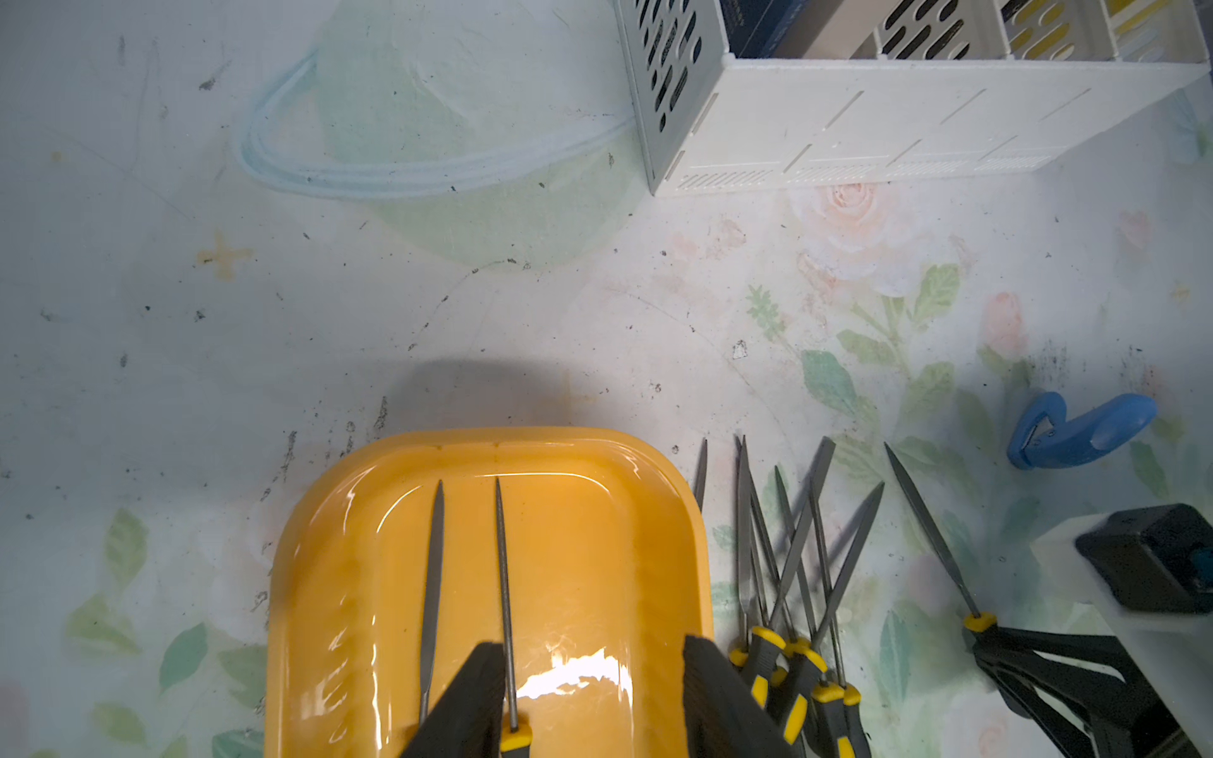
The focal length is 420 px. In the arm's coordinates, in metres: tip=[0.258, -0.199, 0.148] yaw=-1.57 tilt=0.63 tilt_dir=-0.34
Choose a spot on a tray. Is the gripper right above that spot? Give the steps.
Tray: pixel (604, 525)
Where the gripper would land: (532, 540)
Gap right in the image: about 0.040 m
Gap up in the image: about 0.006 m
Image right, in the arm's axes = (cos(yaw), sin(yaw)) = (cos(-1.57), sin(-1.57)) = (0.001, -1.000)
Image up, in the arm's axes = (-sin(yaw), cos(yaw)) = (1.000, 0.001)
Move = gap right * image right + gap up * image up = 0.040 * (0.001, -1.000) + 0.006 * (1.000, 0.001) = (0.006, -0.040) m
Goal = tip + move = (0.258, -0.199) + (0.006, -0.040) = (0.264, -0.239) m
Length of the move = sqrt(0.006^2 + (-0.040)^2) = 0.040 m
Lined up (within 0.02 m)? 0.040 >= 0.02, so no
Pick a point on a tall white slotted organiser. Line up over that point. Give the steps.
Tall white slotted organiser: pixel (987, 83)
Where the gripper would land: (532, 540)
Gap right in the image: about 0.226 m
Gap up in the image: about 0.221 m
Image right, in the arm's axes = (cos(yaw), sin(yaw)) = (cos(-1.57), sin(-1.57)) = (0.001, -1.000)
Image up, in the arm's axes = (-sin(yaw), cos(yaw)) = (1.000, 0.001)
Move = gap right * image right + gap up * image up = 0.226 * (0.001, -1.000) + 0.221 * (1.000, 0.001) = (0.221, -0.226) m
Goal = tip + move = (0.258, -0.199) + (0.221, -0.226) = (0.479, -0.425) m
Length of the move = sqrt(0.221^2 + (-0.226)^2) = 0.316 m
Lined up to begin with (within 0.02 m)? 0.316 >= 0.02, so no
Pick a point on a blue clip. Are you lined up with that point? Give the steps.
Blue clip: pixel (1080, 440)
Where the gripper would land: (532, 540)
Gap right in the image: about 0.347 m
Gap up in the image: about 0.050 m
Image right, in the arm's axes = (cos(yaw), sin(yaw)) = (cos(-1.57), sin(-1.57)) = (0.001, -1.000)
Image up, in the arm's axes = (-sin(yaw), cos(yaw)) = (1.000, 0.001)
Move = gap right * image right + gap up * image up = 0.347 * (0.001, -1.000) + 0.050 * (1.000, 0.001) = (0.050, -0.347) m
Goal = tip + move = (0.258, -0.199) + (0.050, -0.347) = (0.308, -0.546) m
Length of the move = sqrt(0.050^2 + (-0.347)^2) = 0.351 m
Lined up (within 0.02 m)? 0.351 >= 0.02, so no
